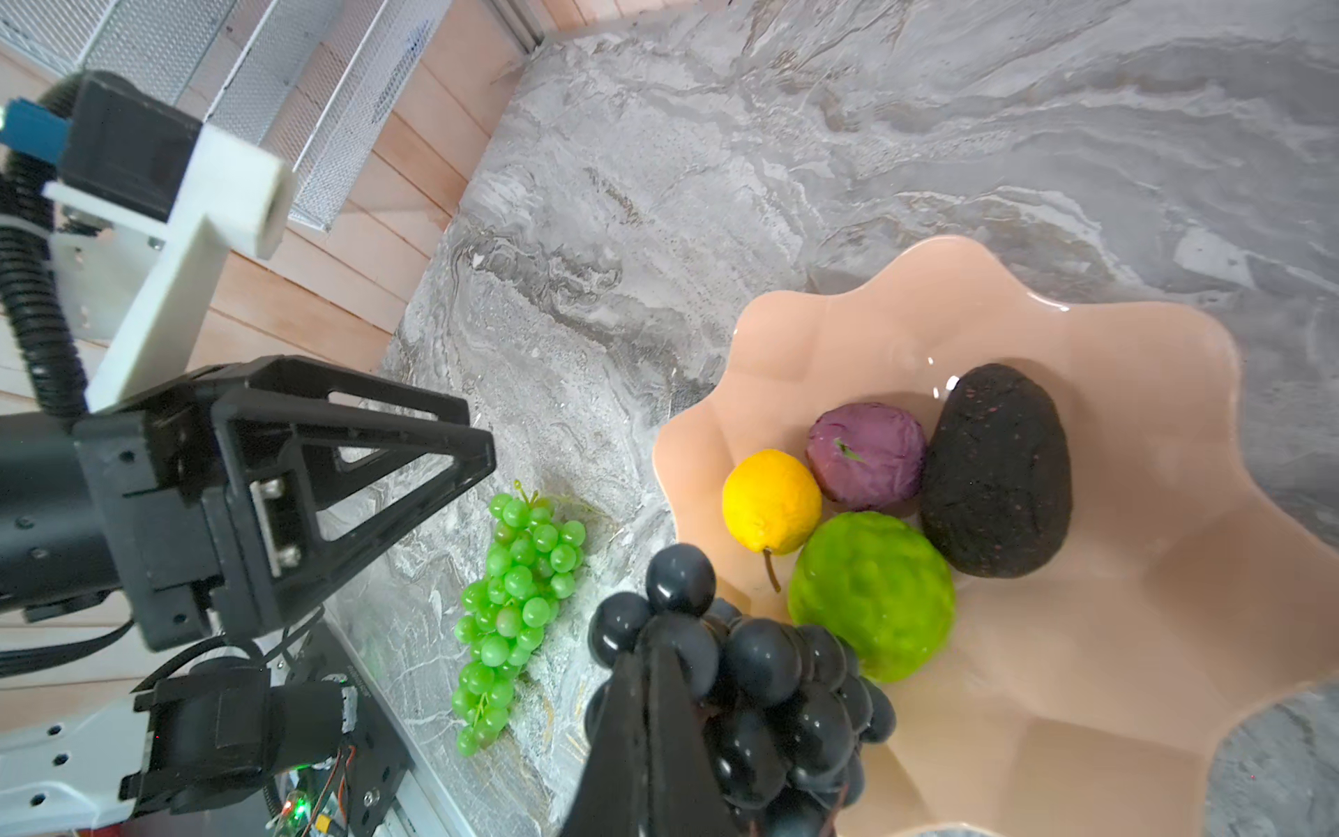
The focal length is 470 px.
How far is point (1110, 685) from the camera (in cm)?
18.0
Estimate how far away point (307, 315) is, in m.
0.603
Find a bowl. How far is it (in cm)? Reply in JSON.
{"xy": [1109, 660], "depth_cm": 18.4}
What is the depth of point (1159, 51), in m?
0.268
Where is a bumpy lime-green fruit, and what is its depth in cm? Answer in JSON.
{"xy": [872, 585], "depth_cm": 19.6}
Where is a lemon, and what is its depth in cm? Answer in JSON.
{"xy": [769, 498], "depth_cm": 23.4}
